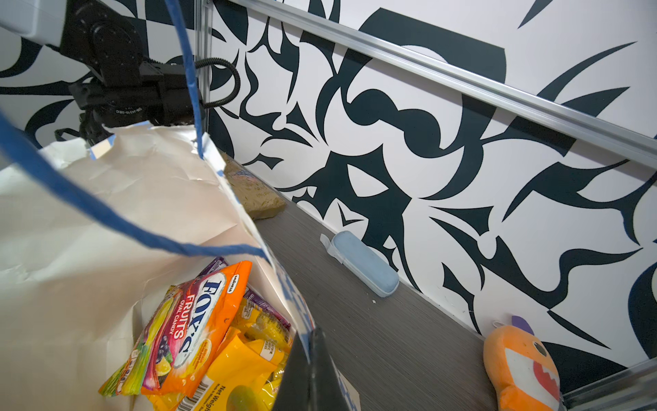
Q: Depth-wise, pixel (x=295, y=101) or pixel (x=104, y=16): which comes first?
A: pixel (x=104, y=16)
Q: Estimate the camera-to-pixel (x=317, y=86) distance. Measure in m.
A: 0.573 metres
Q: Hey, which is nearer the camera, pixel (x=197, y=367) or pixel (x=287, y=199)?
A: pixel (x=197, y=367)
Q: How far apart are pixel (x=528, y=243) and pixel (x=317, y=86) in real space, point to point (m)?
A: 0.551 metres
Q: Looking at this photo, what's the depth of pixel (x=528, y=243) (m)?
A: 0.444 metres
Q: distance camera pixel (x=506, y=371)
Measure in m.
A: 0.393 metres
